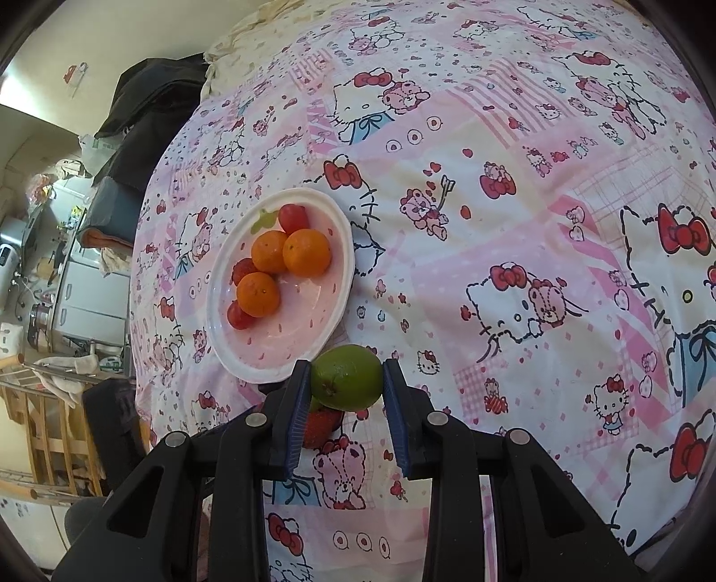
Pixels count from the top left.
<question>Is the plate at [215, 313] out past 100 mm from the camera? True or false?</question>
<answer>True</answer>
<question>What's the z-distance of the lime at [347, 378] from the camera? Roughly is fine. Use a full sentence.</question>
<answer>In this image, the depth of the lime at [347, 378] is roughly 11 cm.</answer>
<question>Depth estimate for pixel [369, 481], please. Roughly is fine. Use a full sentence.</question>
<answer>Pixel [369, 481] lies at roughly 16 cm from the camera.</answer>
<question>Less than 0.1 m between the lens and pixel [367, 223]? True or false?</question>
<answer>False</answer>
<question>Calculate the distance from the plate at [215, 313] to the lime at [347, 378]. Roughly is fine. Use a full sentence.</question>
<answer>The distance of the plate at [215, 313] from the lime at [347, 378] is about 25 cm.</answer>
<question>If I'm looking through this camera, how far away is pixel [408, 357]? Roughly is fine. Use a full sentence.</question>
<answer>The camera sees pixel [408, 357] at a depth of 19 cm.</answer>
